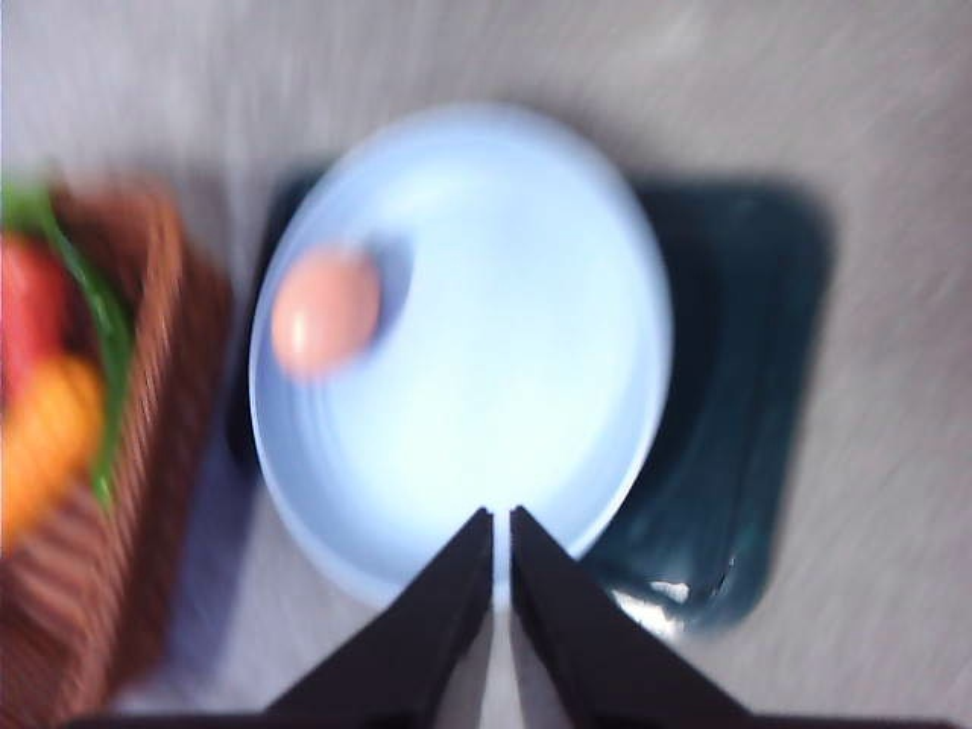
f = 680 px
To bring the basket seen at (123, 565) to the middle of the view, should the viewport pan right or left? left
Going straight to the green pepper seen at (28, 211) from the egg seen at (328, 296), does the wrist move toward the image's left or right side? left
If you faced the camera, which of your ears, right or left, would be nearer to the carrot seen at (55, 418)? right
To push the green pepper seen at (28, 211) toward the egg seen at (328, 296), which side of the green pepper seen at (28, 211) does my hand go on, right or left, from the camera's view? left
